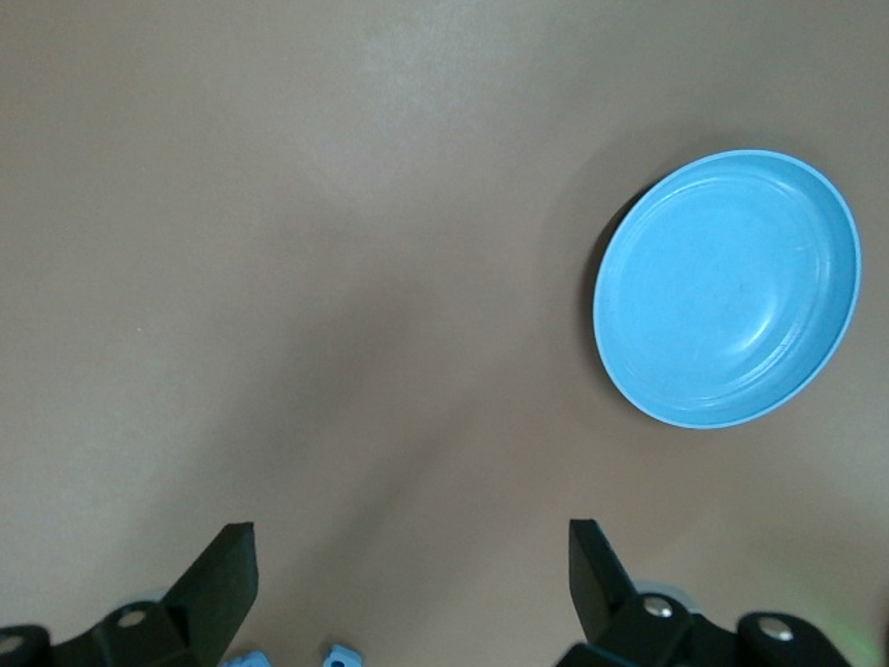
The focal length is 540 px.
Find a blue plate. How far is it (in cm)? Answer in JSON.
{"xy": [727, 285], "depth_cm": 39.1}
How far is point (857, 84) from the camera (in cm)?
36.6
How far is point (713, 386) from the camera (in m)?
0.409
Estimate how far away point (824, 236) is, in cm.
37.9
